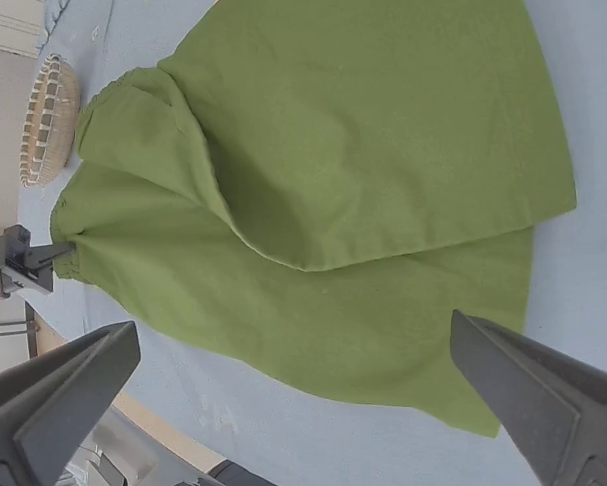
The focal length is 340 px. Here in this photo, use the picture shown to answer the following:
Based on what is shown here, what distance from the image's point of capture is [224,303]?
0.245 metres

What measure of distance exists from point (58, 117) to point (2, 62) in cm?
232.6

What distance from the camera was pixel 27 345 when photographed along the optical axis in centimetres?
277.9

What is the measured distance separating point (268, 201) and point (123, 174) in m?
0.187

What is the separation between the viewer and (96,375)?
72 millimetres

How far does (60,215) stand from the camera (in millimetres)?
389

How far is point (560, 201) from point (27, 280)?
21.49 inches

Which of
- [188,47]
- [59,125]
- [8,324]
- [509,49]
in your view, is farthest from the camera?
[8,324]

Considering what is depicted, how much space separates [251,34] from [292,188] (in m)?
0.113

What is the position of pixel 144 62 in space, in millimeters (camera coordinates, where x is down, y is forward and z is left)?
(-225, 369, 208)

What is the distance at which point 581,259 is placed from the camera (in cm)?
13.4

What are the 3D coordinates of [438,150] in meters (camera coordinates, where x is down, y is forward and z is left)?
(-0.042, 0.155, -0.066)

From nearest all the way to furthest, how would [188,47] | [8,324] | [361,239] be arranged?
[361,239] → [188,47] → [8,324]

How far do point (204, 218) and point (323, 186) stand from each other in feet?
0.377

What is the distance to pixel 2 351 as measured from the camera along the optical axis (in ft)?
8.189

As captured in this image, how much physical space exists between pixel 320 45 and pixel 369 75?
1.52 inches

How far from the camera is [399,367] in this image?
0.595 feet

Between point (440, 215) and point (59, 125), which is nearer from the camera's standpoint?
point (440, 215)

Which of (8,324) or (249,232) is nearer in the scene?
(249,232)

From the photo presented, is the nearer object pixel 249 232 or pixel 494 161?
pixel 494 161

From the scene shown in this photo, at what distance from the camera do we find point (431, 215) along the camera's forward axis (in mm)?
163

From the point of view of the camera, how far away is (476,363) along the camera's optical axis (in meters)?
0.087

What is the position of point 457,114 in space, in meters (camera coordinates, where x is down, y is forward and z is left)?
(-0.058, 0.146, -0.074)
